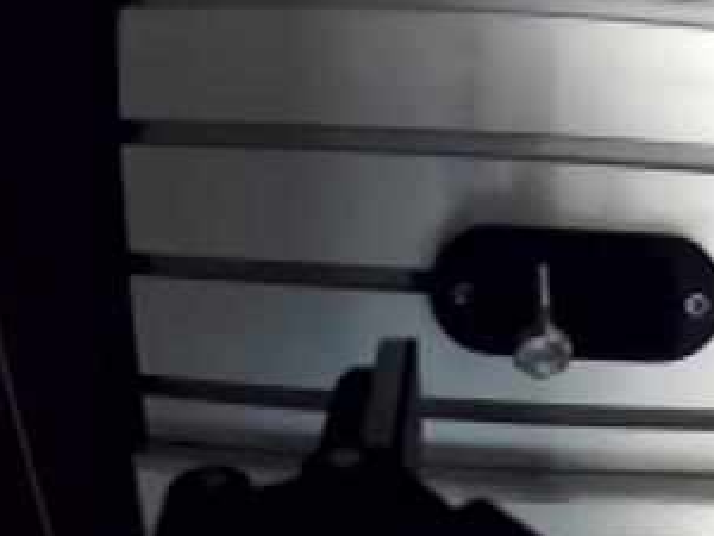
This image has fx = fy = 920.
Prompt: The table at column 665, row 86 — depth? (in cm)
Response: About 29.0 centimetres

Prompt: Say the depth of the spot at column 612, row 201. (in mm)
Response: About 305 millimetres

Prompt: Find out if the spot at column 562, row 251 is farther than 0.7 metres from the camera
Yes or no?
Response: No

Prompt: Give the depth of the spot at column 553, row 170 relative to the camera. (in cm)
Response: About 30.5 centimetres

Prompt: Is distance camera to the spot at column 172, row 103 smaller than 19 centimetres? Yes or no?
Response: No

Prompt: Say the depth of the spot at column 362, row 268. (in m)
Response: About 0.331 metres

